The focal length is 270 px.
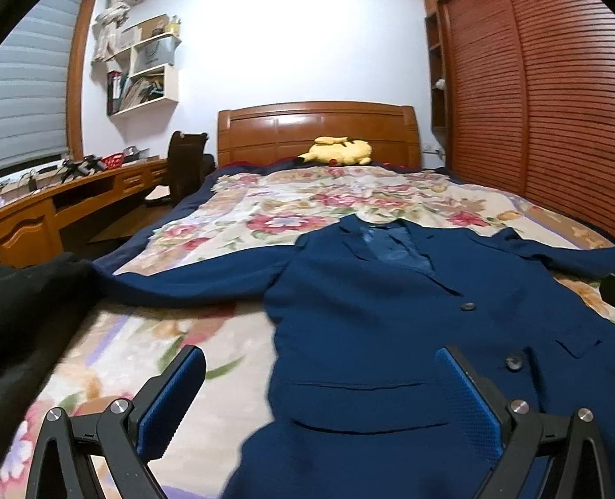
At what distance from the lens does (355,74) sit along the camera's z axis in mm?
1625

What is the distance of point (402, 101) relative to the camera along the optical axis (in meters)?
1.690

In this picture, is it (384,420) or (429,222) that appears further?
(429,222)

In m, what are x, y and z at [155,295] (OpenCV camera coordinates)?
(-0.201, 0.056, 0.319)

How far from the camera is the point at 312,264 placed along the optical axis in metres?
0.352

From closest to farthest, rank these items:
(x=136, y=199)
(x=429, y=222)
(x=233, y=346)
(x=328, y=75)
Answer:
1. (x=233, y=346)
2. (x=429, y=222)
3. (x=136, y=199)
4. (x=328, y=75)

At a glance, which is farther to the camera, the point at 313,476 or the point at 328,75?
the point at 328,75

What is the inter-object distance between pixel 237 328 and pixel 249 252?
13.6cm

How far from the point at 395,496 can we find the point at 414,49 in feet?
7.570

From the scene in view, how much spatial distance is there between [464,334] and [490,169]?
1.253 meters

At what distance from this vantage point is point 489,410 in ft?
0.185

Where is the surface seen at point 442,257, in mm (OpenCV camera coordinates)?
(231, 11, 431)

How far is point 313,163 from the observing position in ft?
5.101

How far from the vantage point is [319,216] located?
74.3 cm

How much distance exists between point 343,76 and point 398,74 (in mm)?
399

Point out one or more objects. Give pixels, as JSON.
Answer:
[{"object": "black garment", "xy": [20, 329]}]

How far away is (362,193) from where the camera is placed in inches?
41.01

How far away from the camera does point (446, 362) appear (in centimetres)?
8.8
